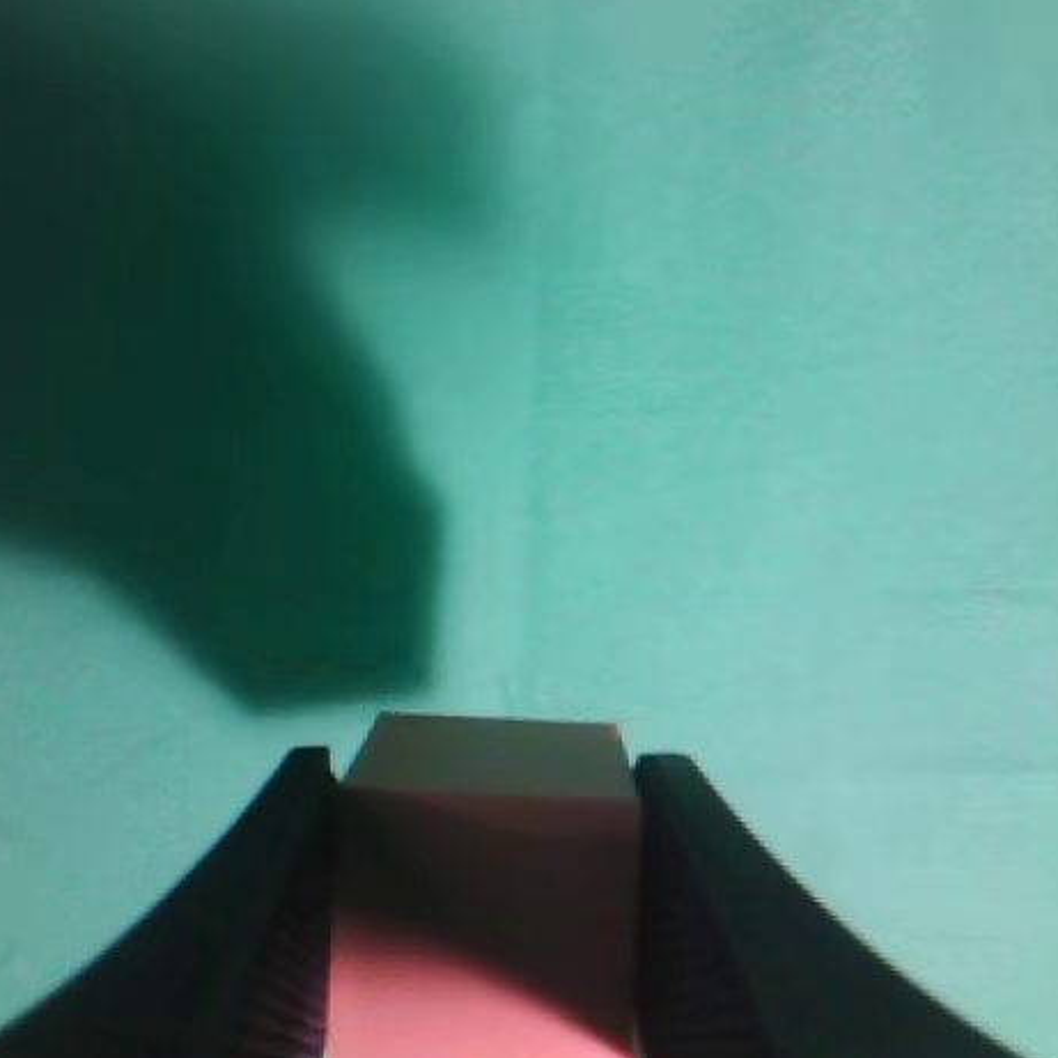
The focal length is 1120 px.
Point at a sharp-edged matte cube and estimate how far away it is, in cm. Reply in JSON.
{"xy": [489, 838], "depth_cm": 11.0}
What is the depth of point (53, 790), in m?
0.166
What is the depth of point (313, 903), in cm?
10.1
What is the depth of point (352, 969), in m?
0.111
